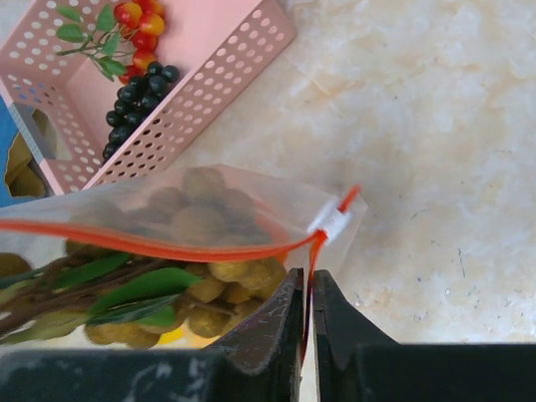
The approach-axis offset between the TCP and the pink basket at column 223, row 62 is 25.4 cm.
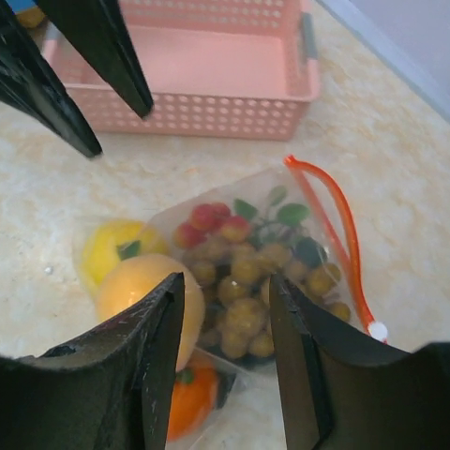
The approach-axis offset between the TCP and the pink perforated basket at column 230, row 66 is 42.2 cm.
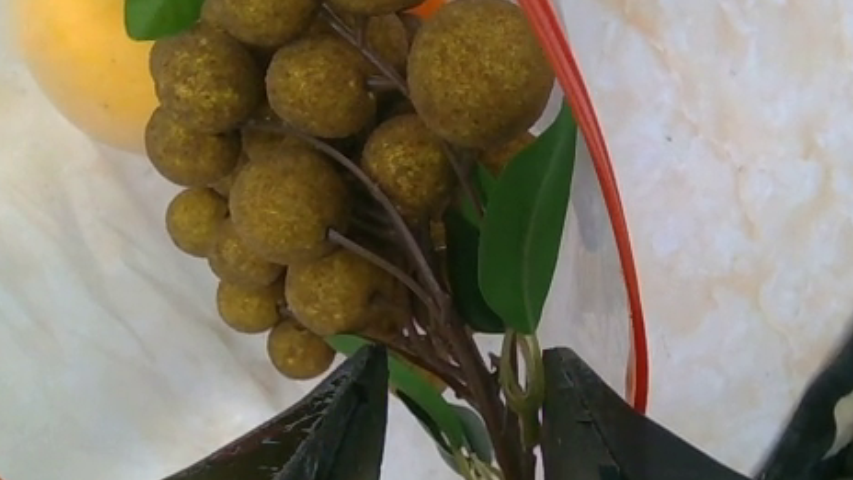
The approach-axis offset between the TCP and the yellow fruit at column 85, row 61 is 8.3 cm.
